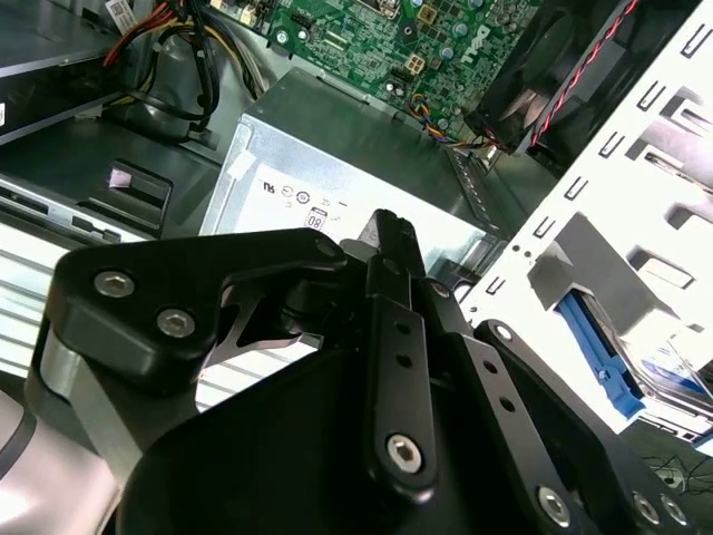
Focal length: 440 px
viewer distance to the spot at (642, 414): 295mm.
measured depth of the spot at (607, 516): 76mm.
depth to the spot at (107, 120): 339mm.
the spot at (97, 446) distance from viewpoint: 71mm.
